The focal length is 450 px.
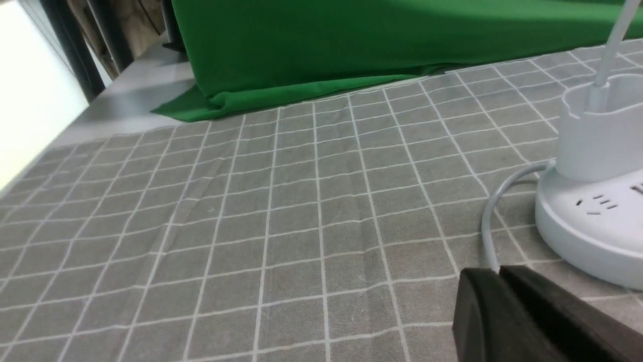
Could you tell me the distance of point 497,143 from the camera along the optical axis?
0.449 meters

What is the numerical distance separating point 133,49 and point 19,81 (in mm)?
400

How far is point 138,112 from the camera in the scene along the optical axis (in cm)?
71.0

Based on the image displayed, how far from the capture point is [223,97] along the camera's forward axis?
63.2cm

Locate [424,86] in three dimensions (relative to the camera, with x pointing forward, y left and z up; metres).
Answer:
(0.584, -0.130, 0.129)

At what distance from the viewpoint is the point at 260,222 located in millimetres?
414

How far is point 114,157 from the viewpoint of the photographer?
1.934ft

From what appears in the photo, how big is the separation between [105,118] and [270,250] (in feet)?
1.552

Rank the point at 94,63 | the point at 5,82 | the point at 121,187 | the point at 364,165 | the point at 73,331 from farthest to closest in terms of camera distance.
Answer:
the point at 5,82
the point at 94,63
the point at 121,187
the point at 364,165
the point at 73,331

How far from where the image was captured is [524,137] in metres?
0.448

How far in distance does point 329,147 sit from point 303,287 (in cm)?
20.5

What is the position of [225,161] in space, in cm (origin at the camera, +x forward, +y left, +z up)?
(52.5, 11.4, 2.9)

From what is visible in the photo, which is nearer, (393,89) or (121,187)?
(121,187)

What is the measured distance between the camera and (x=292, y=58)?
0.613m

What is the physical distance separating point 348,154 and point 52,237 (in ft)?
1.025

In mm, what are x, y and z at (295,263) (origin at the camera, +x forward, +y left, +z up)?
(361, 22, -61)

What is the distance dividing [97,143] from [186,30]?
0.662 ft

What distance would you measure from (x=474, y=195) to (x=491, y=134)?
0.105m

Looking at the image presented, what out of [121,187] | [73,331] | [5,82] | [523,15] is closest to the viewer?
[73,331]

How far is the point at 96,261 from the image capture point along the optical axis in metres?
0.413

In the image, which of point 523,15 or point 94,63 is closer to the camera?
point 523,15

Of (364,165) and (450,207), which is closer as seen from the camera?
(450,207)

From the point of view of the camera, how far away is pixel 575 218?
305 millimetres
